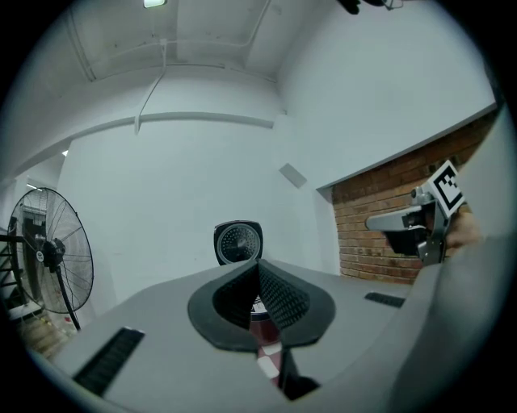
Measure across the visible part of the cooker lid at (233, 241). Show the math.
Physical span ≈ 25.4 cm
Edges: (214, 245), (262, 236)
Apparent span = √((262 − 214)² + (245 − 236)²) = 49 px
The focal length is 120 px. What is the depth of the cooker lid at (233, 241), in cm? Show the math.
Depth = focal length × physical span ÷ apparent span = 120 × 25.4 ÷ 49 = 62.2 cm
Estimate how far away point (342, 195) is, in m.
0.822
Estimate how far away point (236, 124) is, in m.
0.973
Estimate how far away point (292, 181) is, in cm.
102.0
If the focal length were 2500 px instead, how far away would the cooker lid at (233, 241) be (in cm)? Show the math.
Depth = focal length × physical span ÷ apparent span = 2500 × 25.4 ÷ 49 = 1295.9 cm
